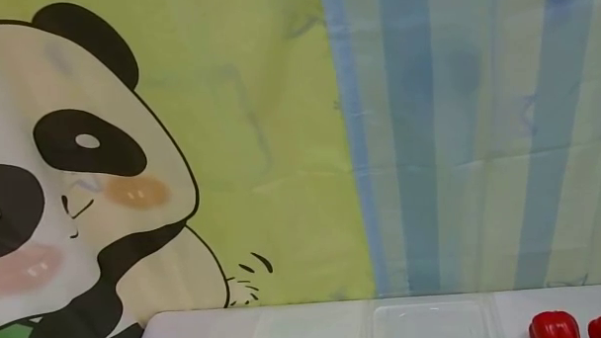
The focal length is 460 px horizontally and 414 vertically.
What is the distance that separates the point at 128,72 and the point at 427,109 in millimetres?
372

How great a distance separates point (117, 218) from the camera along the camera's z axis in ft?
2.558

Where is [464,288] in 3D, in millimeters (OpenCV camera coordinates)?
(301, 242, 801)

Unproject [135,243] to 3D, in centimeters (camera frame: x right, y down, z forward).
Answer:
(-27.9, 14.5, 82.6)

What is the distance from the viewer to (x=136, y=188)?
0.742m

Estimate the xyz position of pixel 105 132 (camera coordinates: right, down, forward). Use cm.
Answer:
(-26.9, -5.4, 69.5)

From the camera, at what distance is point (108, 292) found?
30.89 inches

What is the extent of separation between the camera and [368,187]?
68.0 cm

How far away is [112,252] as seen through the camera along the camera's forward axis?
0.807 m

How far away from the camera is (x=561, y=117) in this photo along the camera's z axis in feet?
1.918

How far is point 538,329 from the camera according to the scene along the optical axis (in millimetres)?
658

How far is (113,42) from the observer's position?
59.0 cm

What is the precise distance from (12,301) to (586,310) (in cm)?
84.1

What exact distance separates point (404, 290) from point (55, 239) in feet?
1.829

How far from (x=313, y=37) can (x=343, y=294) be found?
0.513 meters

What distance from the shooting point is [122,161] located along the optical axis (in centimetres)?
70.7

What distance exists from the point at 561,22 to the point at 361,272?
51.8 cm
